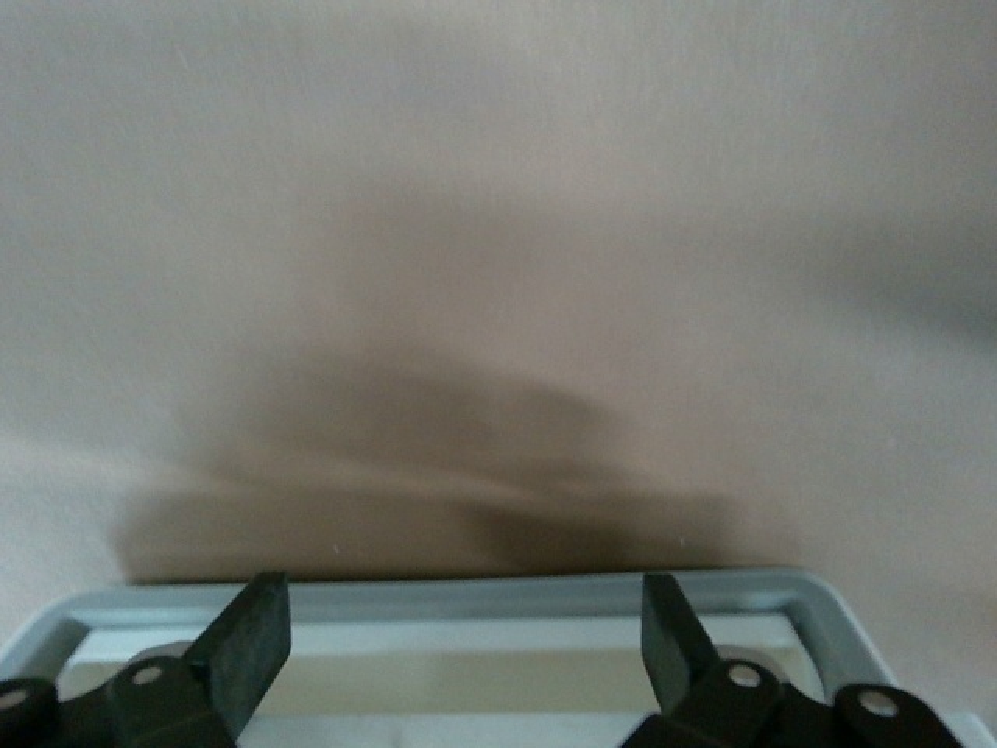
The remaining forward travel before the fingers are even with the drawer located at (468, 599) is 4.5 cm.
